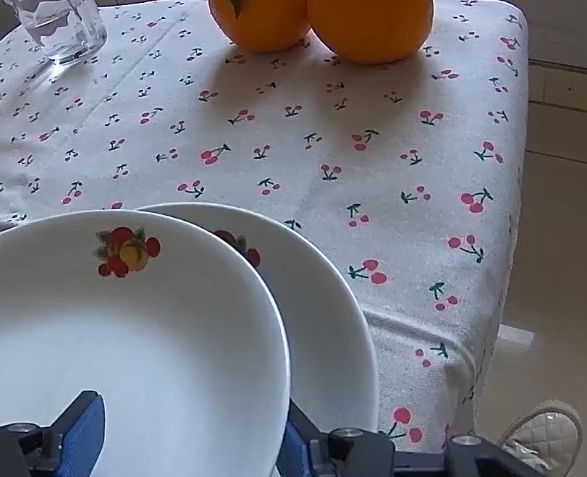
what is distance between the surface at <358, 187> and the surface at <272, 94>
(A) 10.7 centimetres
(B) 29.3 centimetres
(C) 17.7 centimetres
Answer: (A) 10.7 centimetres
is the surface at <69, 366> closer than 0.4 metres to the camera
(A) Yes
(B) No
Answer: (A) Yes
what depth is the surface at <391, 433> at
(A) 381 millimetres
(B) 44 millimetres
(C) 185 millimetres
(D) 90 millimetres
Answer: (C) 185 millimetres
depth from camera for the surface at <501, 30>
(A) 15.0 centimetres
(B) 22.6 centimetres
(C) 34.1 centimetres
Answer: (C) 34.1 centimetres
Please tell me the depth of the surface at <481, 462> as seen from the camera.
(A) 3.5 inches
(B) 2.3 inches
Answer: (A) 3.5 inches
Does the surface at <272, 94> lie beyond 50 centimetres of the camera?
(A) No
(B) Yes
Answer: (A) No
